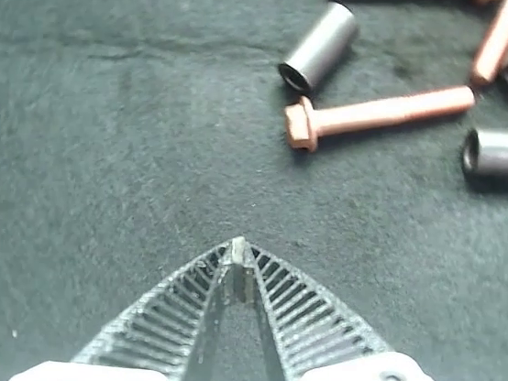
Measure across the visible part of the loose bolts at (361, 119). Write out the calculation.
Physical size ≈ 6.8 cm
Opposite edges: (286, 125), (457, 112)
Size in the image = sqrt((457 - 286)^2 + (125 - 112)^2) = 171 px
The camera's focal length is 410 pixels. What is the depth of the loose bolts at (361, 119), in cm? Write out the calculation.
Distance = focal length * physical size / size in the image = 410 * 6.8 / 171 = 16.3 cm
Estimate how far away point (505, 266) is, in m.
0.148
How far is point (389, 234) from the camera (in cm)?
15.3
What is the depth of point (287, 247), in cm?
15.5
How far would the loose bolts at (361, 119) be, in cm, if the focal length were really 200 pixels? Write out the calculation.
Distance = focal length * physical size / size in the image = 200 * 6.8 / 171 = 8.0 cm
